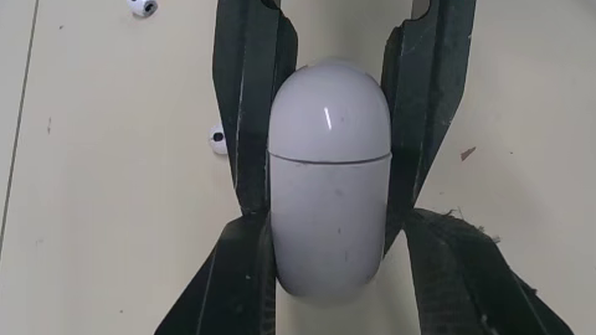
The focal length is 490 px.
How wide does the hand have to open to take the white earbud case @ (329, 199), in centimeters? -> Looks like 2.1 centimetres.
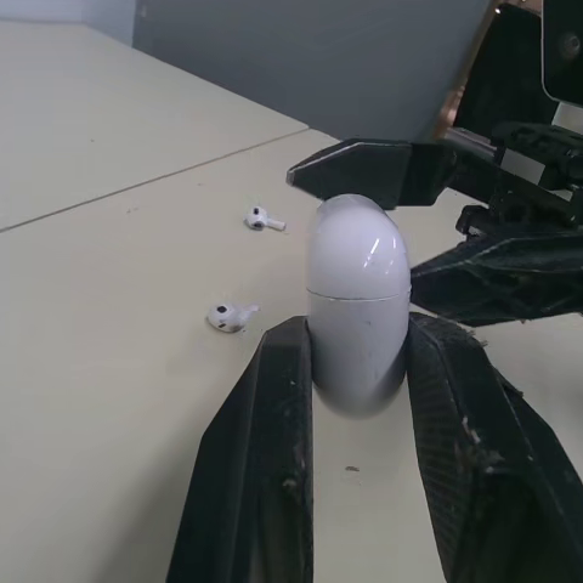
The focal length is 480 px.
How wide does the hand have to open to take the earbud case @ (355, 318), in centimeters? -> Looks like 1.8 centimetres.
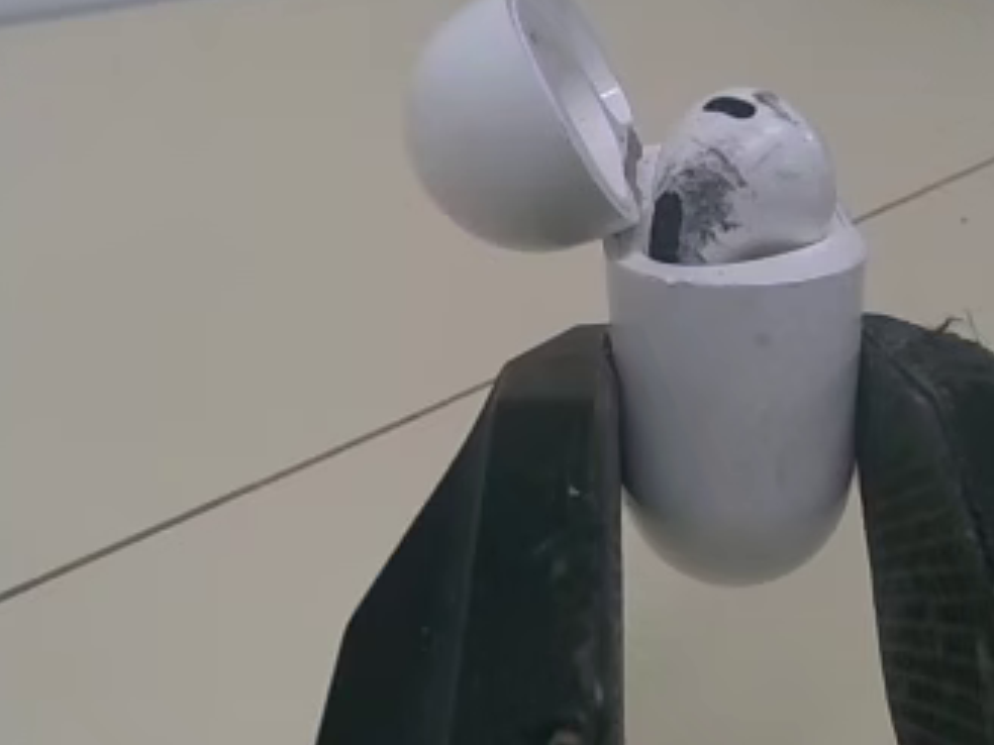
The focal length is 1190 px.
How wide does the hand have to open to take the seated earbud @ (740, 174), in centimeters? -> Looks like 1.3 centimetres.
